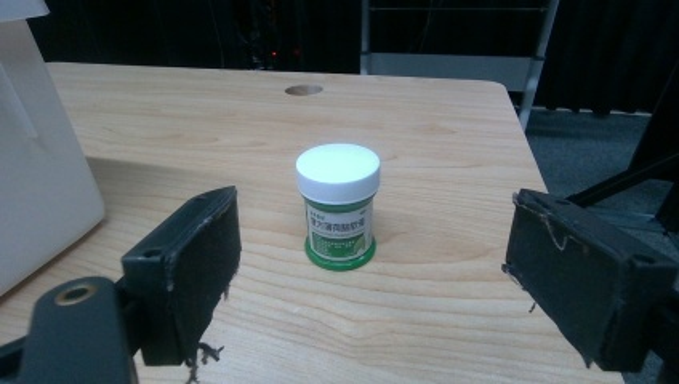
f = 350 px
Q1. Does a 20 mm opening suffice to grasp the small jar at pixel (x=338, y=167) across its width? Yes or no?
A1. no

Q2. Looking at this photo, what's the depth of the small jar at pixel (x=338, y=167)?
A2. 165 mm

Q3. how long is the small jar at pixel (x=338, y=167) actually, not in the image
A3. 65 mm

